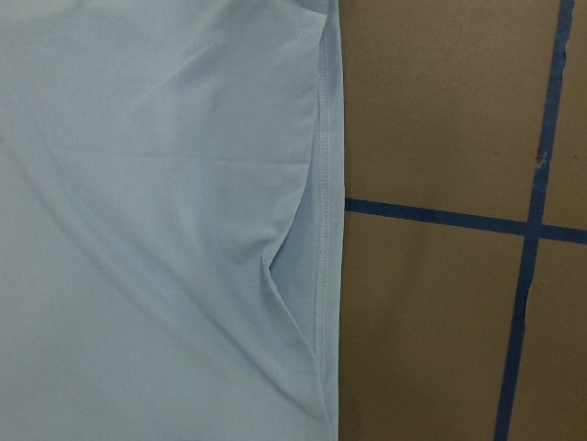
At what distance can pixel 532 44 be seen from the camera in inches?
12.21

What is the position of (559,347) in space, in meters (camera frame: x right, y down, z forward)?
(0.191, 0.093, 0.305)

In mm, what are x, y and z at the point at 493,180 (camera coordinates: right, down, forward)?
(147, -28, 313)

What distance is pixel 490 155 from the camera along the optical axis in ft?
1.027

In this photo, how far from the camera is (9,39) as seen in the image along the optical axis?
1.190ft

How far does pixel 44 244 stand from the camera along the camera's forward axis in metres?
0.354

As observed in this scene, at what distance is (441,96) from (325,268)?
156mm

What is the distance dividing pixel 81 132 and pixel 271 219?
178mm

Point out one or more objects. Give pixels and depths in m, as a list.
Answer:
- stitched hem (321, 230): 0.328 m

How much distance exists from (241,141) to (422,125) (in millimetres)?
140

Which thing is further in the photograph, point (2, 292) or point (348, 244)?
point (2, 292)

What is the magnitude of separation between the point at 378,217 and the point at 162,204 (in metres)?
0.171

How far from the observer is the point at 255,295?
0.332 metres

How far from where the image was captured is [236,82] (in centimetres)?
33.7

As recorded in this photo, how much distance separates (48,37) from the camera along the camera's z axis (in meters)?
0.358

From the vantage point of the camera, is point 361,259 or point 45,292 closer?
point 361,259

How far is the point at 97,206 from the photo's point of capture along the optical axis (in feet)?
1.143
